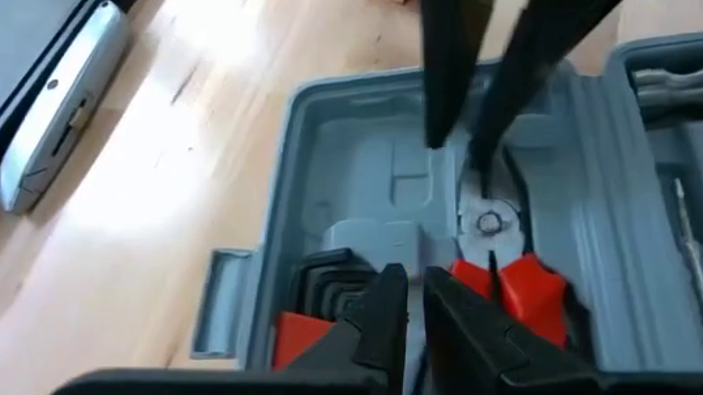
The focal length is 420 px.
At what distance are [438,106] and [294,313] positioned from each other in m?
0.095

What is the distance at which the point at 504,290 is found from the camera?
0.454 feet

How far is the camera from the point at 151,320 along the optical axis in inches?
7.64

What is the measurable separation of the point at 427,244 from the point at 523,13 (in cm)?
8.5

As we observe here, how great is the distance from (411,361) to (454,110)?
91 mm

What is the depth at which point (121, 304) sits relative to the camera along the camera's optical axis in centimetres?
20.2

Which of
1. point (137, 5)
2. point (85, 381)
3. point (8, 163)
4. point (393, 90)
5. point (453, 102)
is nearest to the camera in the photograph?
point (85, 381)

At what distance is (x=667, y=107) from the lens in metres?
0.152

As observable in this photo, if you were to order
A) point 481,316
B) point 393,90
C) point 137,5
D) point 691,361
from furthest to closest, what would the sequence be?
point 137,5
point 393,90
point 691,361
point 481,316

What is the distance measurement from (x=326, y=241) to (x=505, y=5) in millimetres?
160

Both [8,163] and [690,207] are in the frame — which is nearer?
[690,207]

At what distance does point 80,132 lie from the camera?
10.59 inches

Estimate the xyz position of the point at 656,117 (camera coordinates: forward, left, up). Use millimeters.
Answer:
(154, -116, 30)

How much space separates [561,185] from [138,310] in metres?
0.190

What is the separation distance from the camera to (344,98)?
0.653 ft

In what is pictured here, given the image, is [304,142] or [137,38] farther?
[137,38]

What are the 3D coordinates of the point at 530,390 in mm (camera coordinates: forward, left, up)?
(45, -20, -22)

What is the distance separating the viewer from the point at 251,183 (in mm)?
215

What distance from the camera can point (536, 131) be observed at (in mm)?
163

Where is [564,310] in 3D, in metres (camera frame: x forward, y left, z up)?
(0.132, -0.069, -0.037)

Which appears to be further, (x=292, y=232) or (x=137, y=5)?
(x=137, y=5)

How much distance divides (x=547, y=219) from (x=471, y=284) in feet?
0.120

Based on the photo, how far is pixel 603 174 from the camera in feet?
0.471
